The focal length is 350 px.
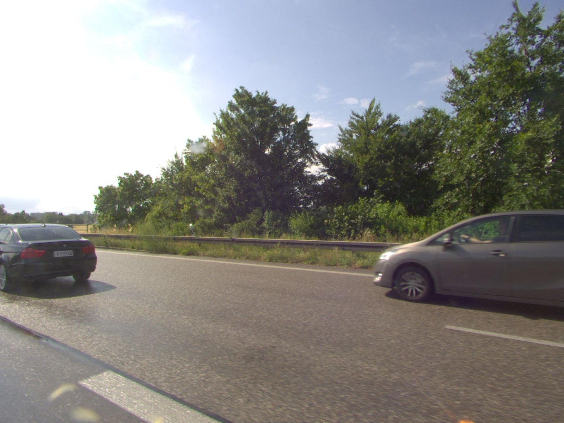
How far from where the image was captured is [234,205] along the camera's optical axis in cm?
1983

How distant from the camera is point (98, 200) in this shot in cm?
3557

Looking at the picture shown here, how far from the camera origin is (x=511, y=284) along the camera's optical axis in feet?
17.6

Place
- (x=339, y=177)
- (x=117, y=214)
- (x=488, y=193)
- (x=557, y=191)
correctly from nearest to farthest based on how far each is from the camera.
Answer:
(x=557, y=191)
(x=488, y=193)
(x=339, y=177)
(x=117, y=214)

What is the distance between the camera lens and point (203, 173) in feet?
69.5

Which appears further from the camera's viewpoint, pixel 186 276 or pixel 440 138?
pixel 440 138

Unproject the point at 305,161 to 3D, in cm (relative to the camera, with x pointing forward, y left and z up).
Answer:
(2137, -142, 293)

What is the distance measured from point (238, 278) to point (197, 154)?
1526 centimetres

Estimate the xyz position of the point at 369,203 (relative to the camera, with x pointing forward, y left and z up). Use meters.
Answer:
(15.71, -3.97, 0.36)

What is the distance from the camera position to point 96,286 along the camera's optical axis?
7925 millimetres

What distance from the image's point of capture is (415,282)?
6309 mm

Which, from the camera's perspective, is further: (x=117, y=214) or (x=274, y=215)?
(x=117, y=214)

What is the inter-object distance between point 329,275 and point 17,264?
7135mm

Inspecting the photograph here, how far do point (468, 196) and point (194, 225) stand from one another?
14271 mm

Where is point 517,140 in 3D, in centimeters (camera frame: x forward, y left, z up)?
(1180, -801, 231)

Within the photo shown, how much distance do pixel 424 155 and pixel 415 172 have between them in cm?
334

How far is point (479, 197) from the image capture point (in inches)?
527

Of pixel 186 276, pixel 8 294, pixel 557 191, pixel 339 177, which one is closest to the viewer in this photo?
pixel 8 294

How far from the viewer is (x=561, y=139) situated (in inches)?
459

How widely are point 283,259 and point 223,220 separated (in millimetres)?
8447

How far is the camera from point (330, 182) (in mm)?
20171

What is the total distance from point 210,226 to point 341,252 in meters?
10.0

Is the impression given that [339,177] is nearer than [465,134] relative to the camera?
No
